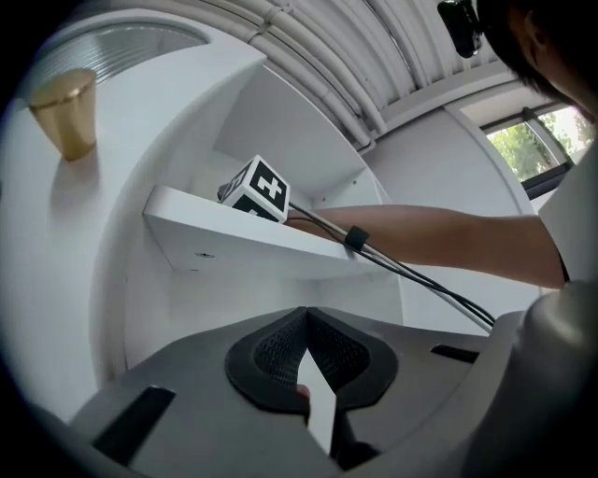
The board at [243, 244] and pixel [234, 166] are 35 centimeters apart.
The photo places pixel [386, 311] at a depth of 28 centimeters.
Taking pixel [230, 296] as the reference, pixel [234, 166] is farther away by 8 centimeters.
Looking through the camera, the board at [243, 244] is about 8 centimeters away.
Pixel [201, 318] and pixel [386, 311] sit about 39 centimeters from each other.
